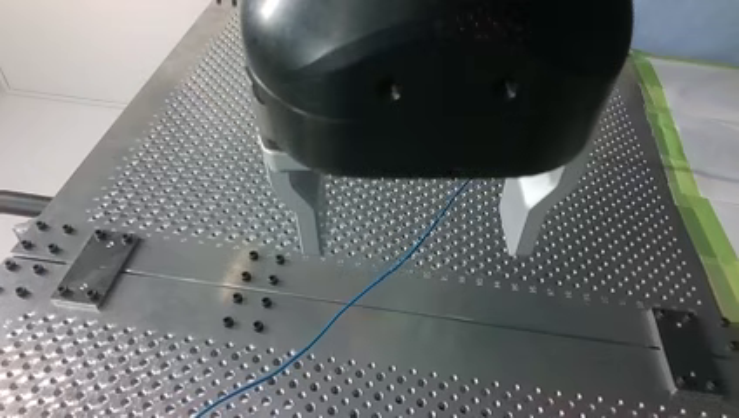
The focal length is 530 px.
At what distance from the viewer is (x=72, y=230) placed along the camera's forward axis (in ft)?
1.97

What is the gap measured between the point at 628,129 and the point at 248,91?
23.86 inches

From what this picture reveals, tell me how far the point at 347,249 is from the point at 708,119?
693mm

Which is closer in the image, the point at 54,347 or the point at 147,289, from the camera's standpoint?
the point at 54,347

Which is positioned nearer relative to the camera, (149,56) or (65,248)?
(65,248)

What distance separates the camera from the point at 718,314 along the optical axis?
0.60 m

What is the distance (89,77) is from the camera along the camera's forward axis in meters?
1.88

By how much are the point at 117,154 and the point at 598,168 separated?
0.67 m

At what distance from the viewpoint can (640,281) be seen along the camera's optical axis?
0.62 metres

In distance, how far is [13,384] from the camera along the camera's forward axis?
0.47 metres

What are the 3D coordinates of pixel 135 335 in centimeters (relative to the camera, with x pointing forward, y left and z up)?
(51.6, 23.4, -10.7)

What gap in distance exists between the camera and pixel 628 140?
0.83 metres

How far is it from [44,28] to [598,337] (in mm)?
1974

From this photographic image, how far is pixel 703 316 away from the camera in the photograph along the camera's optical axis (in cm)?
59.3

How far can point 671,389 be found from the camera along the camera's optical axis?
0.52m

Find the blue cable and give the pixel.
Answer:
[349,305]

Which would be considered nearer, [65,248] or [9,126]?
[65,248]

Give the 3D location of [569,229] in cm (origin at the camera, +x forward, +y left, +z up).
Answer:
(67.4, -24.6, -0.4)
